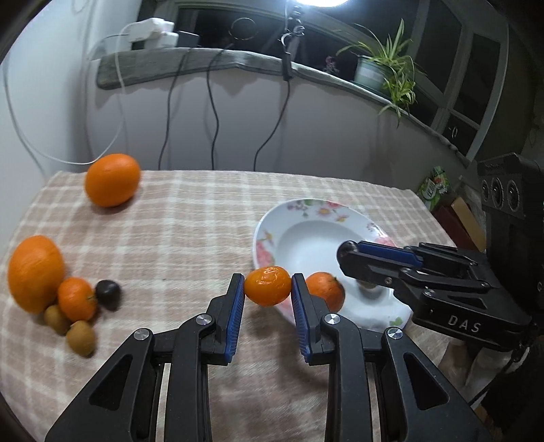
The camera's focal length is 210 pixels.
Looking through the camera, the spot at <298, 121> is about 0.462 m away.
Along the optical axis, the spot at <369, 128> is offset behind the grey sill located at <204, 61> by 0.202 m.
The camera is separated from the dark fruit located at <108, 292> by 0.126 m.
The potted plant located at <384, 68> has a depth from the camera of 0.397 m.
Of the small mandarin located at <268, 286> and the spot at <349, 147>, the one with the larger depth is the spot at <349, 147>.
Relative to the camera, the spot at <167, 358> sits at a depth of 0.061 m.
